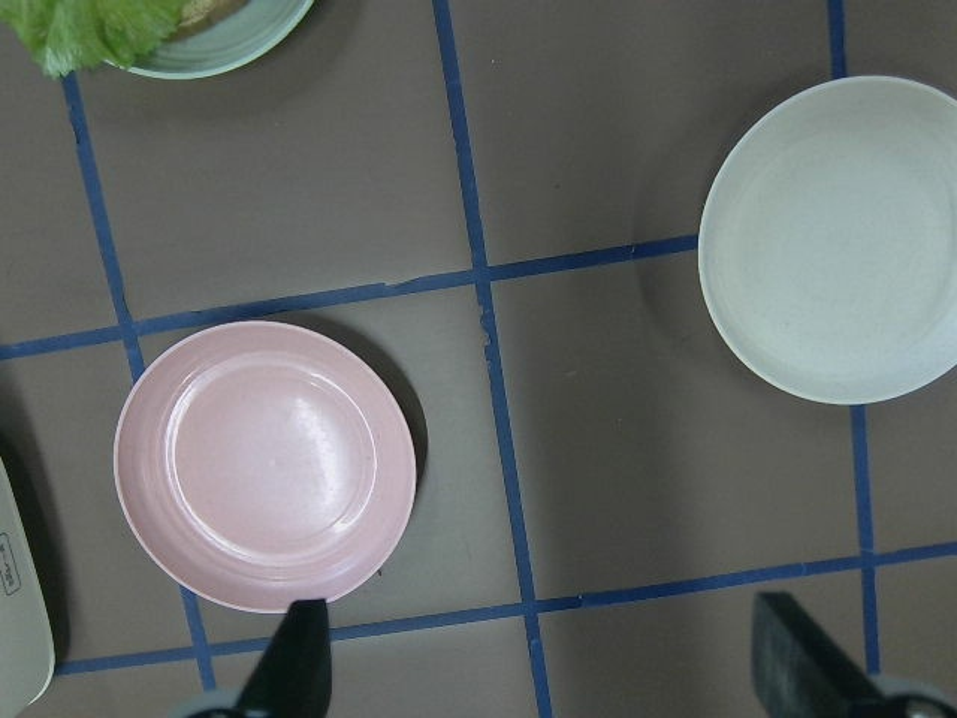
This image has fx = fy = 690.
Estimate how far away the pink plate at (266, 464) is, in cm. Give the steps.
Real size: about 21.0 cm
Opposite edges: (119, 498), (410, 434)
Apparent size = sqrt((410 - 119)^2 + (498 - 434)^2) = 298 px
Distance = focal length * real size / apparent size = 690 * 21.0 / 298 = 48.6 cm
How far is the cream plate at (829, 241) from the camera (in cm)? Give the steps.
Real size: about 20.1 cm
Opposite edges: (827, 83), (827, 403)
Apparent size = 403 - 83 = 320 px
Distance = focal length * real size / apparent size = 690 * 20.1 / 320 = 43.3 cm
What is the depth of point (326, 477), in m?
0.49
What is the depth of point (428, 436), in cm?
48.5
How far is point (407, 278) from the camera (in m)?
0.47
